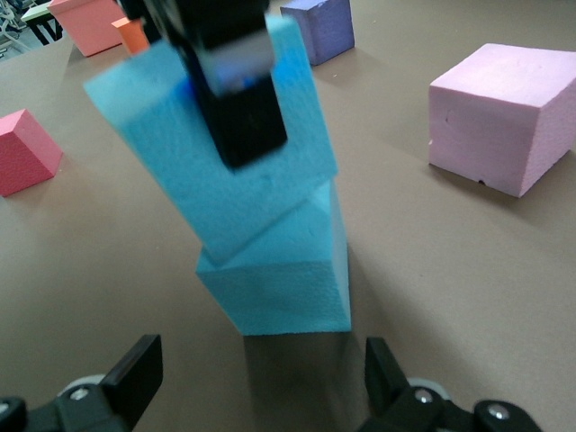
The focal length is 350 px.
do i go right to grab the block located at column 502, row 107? yep
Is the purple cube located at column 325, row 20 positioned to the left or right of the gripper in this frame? right
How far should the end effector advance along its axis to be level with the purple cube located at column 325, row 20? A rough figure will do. around 26 centimeters
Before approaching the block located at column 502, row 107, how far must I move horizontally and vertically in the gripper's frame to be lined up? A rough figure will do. 12 centimeters to the right, 12 centimeters up
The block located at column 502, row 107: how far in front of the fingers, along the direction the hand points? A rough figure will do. around 3 centimeters
